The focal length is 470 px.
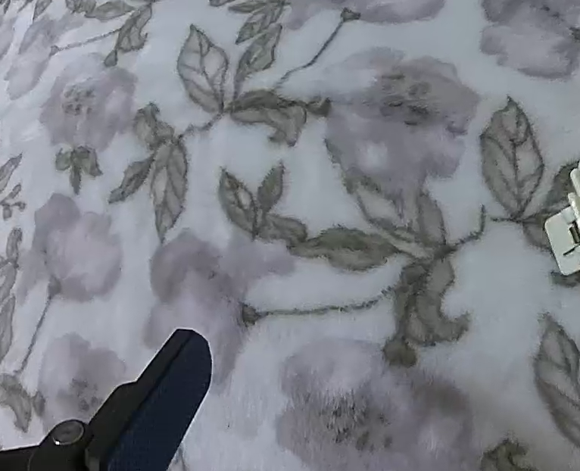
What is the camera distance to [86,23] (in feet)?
0.83

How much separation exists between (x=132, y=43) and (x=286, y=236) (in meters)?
0.15

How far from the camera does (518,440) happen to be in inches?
5.59

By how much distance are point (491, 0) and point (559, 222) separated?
0.11 meters

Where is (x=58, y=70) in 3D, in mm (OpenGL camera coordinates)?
(-148, 95, -249)

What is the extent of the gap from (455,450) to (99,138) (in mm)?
215

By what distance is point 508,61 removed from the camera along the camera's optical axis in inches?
6.88

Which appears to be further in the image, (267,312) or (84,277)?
(84,277)

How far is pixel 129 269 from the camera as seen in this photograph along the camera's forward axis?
20.0cm

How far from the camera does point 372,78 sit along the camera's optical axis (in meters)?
0.19

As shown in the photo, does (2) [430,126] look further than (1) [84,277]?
No

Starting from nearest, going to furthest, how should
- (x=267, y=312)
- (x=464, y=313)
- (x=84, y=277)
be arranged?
1. (x=464, y=313)
2. (x=267, y=312)
3. (x=84, y=277)

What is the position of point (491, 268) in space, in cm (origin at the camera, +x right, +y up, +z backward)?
(7.3, -1.3, -15.9)

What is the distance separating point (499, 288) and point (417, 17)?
0.13m

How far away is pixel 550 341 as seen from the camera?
14.6cm

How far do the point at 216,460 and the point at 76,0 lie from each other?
0.29 m

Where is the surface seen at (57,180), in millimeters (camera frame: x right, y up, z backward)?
(-126, 26, -226)

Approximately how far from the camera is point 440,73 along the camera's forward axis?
0.18m

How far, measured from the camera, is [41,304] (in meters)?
0.21

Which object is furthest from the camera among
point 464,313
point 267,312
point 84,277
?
point 84,277

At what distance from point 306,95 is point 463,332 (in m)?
0.12

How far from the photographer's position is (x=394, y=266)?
16.9 cm

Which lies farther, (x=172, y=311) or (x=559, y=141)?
(x=172, y=311)
